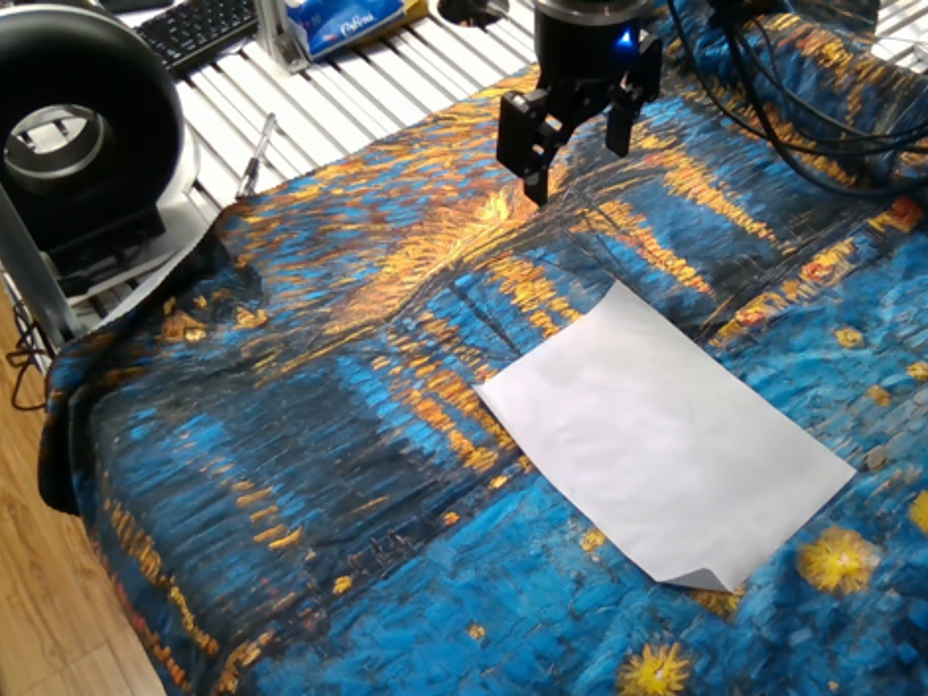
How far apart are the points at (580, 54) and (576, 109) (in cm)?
5.1
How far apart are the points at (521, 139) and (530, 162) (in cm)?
3.5
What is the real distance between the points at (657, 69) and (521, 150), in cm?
13.7
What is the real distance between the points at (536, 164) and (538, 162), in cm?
0.2
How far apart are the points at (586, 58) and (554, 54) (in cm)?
2.3
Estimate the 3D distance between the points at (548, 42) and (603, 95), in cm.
7.7
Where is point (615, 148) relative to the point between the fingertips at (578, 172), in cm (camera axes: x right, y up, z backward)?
3.1, 2.3, -1.5
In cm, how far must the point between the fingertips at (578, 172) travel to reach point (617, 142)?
4.3
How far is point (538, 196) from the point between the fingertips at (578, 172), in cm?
5.0
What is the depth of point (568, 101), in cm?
65.9
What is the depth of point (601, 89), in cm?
67.6
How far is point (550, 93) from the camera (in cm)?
64.5
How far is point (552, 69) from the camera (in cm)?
63.3
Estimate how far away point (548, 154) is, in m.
0.680
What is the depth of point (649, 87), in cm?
71.5
